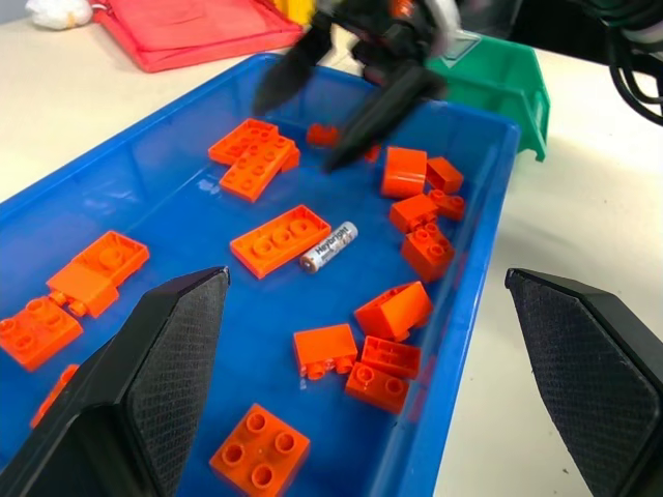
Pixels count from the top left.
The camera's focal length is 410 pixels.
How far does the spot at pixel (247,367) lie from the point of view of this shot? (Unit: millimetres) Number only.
213
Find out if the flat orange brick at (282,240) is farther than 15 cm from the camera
yes
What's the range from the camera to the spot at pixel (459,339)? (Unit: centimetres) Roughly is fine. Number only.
17
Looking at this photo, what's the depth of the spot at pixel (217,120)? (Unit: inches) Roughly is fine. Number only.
13
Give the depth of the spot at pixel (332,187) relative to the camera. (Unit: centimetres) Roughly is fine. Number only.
32
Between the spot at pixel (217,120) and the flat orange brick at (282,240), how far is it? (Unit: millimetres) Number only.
128
